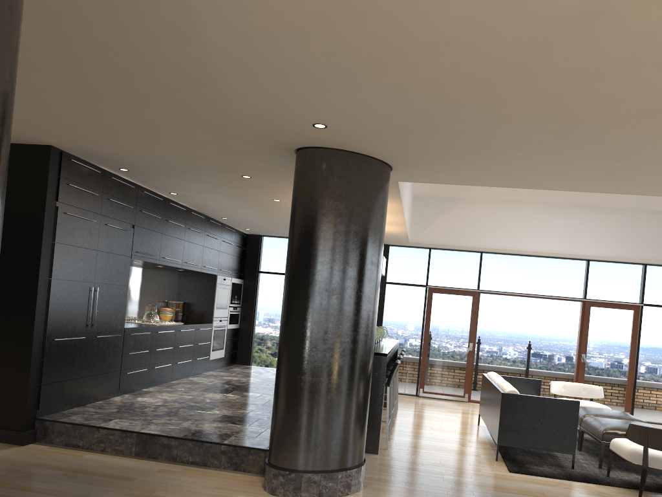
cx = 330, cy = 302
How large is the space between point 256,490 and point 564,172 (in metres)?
3.51

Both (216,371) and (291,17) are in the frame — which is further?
(216,371)

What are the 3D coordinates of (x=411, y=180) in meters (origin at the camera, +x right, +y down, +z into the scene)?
(0.74, -1.13, 5.26)

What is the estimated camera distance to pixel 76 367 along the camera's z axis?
5835 mm

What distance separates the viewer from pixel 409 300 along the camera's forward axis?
10.6 m

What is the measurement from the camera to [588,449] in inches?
282

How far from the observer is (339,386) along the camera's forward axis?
4511 millimetres

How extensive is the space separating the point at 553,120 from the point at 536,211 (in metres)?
6.63

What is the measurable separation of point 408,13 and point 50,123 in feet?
10.9

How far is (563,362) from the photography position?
38.8ft

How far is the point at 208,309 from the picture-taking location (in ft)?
31.4

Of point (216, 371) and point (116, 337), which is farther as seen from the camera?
point (216, 371)

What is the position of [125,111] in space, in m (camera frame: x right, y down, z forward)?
(-1.44, -1.34, 3.99)

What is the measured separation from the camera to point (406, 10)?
2304 mm

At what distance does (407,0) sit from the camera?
2.24 metres

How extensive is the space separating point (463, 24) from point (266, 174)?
3.41m

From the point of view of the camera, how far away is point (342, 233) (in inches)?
176

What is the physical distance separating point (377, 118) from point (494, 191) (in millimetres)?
6348

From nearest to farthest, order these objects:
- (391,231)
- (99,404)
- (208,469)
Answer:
(208,469) < (99,404) < (391,231)

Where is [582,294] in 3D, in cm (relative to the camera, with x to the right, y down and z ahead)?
(445, -15, 1008)

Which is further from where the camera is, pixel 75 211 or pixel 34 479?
pixel 75 211

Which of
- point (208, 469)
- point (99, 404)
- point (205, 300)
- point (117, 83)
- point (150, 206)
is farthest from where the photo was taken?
point (205, 300)

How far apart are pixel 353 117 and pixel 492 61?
1151 mm
